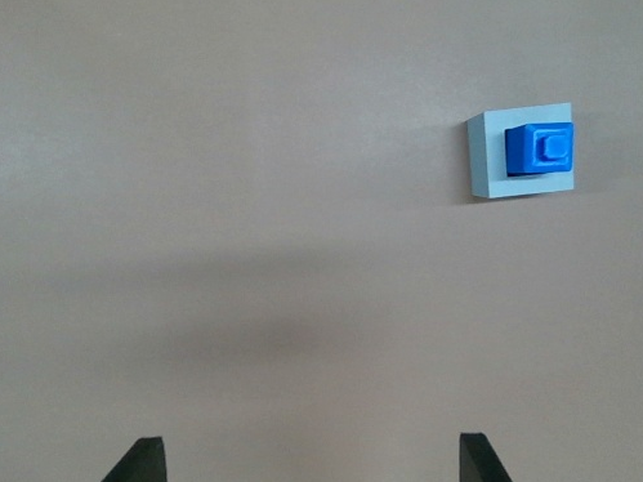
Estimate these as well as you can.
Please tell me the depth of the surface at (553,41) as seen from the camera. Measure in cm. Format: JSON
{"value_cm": 57.3}
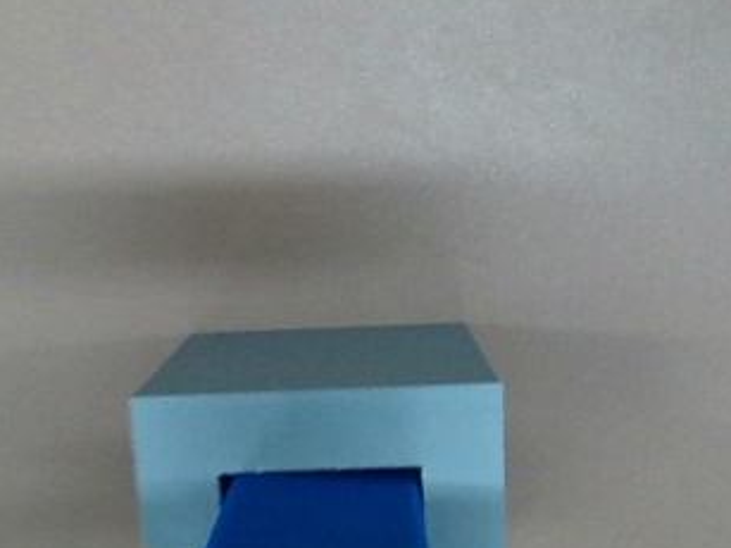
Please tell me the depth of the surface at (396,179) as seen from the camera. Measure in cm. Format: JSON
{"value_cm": 29.4}
